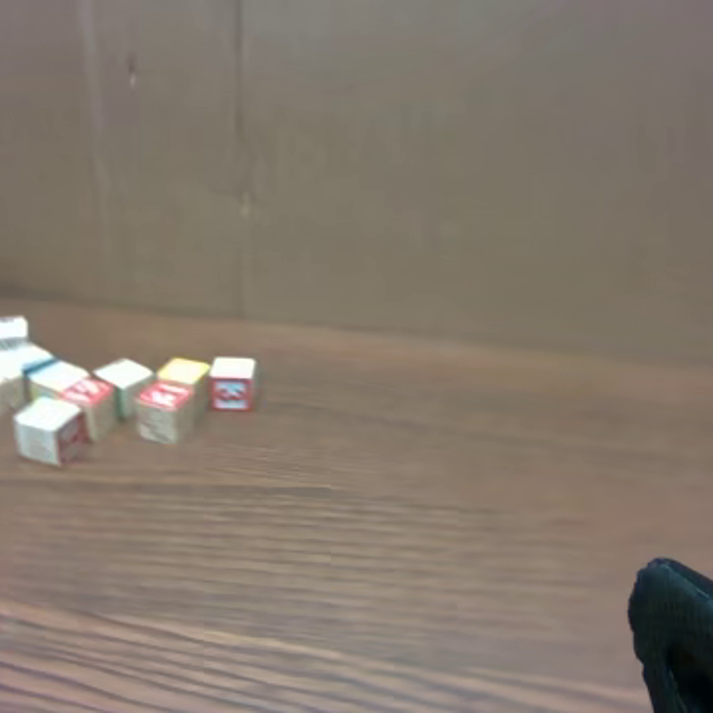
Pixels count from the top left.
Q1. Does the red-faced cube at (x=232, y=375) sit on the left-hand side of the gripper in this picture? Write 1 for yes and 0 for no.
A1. 1

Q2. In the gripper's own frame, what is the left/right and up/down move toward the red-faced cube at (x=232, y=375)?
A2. left 7.0 cm, down 14.0 cm

